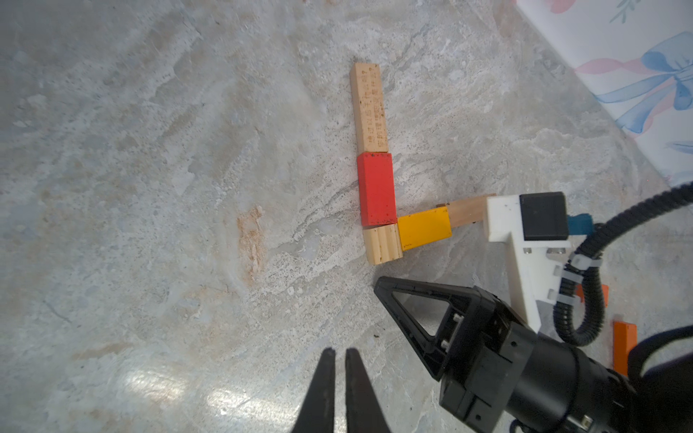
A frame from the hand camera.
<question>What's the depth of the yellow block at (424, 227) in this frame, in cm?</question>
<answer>About 23.0 centimetres from the camera.</answer>
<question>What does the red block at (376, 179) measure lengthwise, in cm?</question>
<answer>It comes to about 5.9 centimetres.</answer>
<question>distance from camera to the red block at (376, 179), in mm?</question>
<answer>That's 212 millimetres.</answer>
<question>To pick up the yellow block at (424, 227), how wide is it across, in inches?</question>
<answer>Just about 1.1 inches.</answer>
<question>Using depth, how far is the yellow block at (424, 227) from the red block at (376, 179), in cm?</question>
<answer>Somewhere around 6.5 centimetres.</answer>
